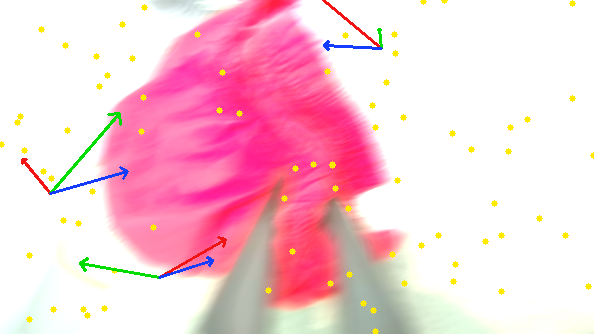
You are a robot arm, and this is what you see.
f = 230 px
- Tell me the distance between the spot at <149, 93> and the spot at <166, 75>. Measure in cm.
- 1.5 cm
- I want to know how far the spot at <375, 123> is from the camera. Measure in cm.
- 11.6 cm
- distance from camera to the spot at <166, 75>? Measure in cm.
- 13.5 cm
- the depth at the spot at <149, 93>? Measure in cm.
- 13.5 cm
